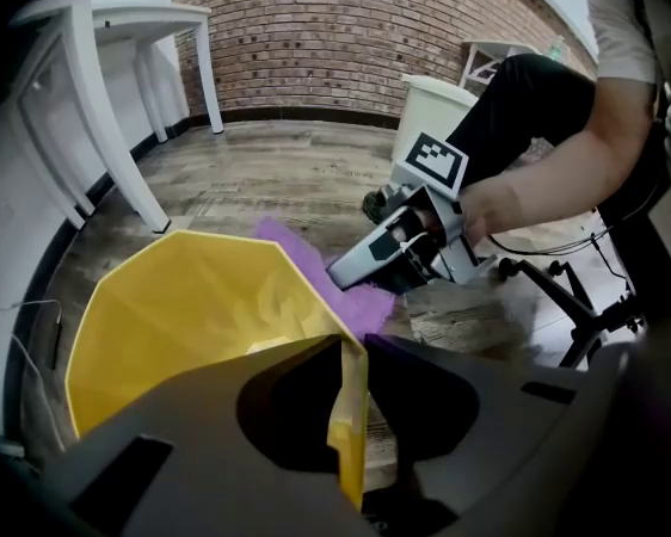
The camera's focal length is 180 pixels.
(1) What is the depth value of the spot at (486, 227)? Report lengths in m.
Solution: 0.162 m
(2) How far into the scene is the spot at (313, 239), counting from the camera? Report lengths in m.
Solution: 0.493 m
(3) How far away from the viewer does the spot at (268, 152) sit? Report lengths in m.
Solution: 0.738 m
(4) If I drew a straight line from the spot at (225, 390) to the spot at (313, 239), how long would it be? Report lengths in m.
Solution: 0.464 m
